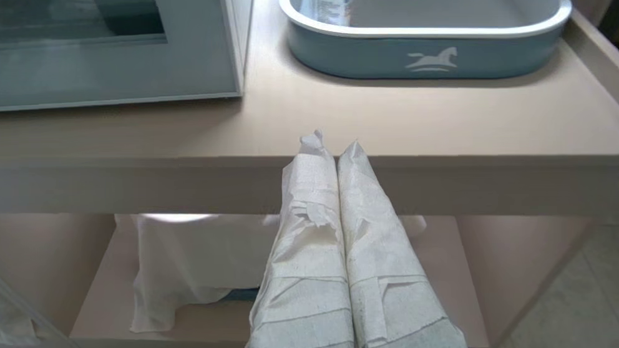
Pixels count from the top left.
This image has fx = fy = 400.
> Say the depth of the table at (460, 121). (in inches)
17 inches.
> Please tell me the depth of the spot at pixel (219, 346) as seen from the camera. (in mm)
772 millimetres.
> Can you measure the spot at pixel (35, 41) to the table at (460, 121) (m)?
0.43 metres.
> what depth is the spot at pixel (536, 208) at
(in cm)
46 centimetres.
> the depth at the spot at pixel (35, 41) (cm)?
39 centimetres.
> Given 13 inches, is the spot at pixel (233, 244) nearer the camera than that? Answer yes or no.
No.
